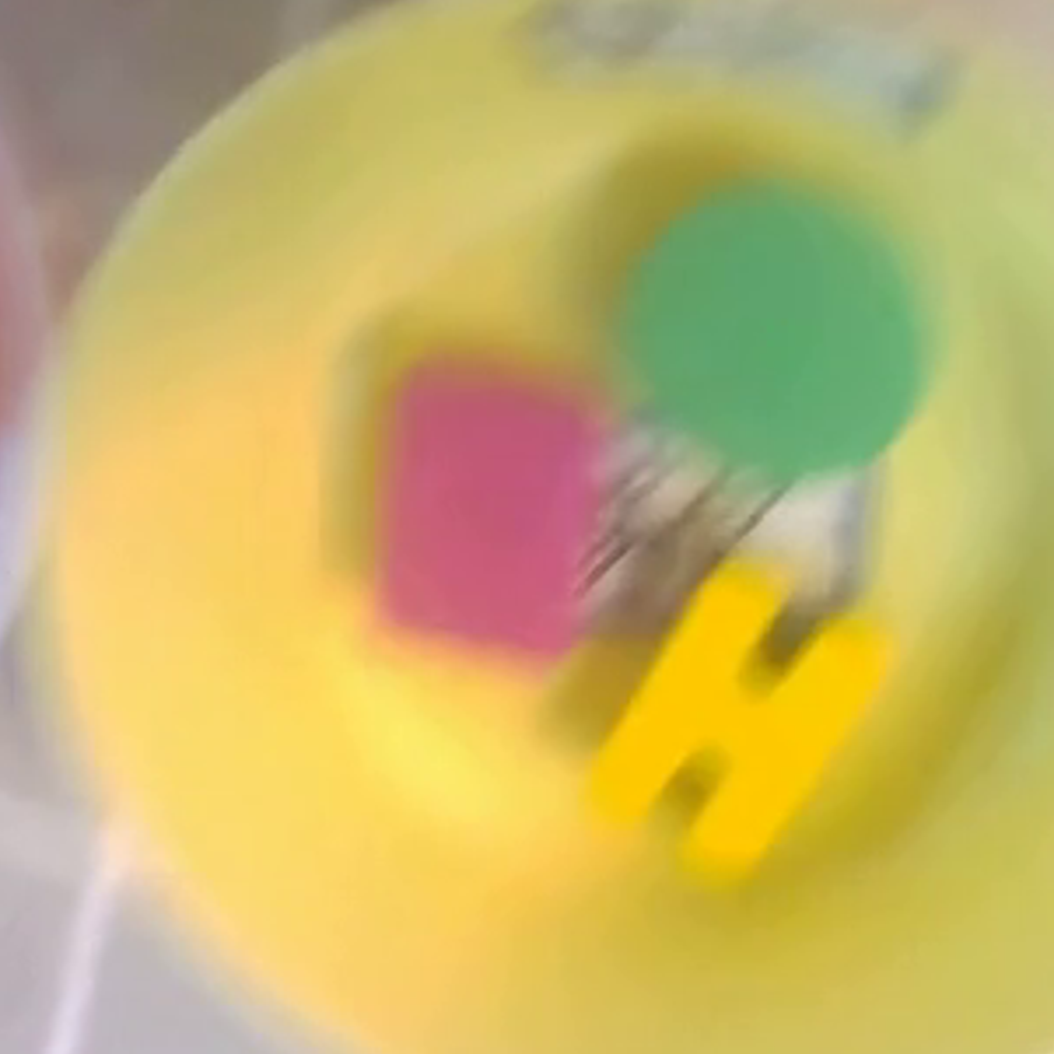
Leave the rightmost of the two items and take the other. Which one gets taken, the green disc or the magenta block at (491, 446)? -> the magenta block
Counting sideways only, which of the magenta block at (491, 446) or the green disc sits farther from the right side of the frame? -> the magenta block
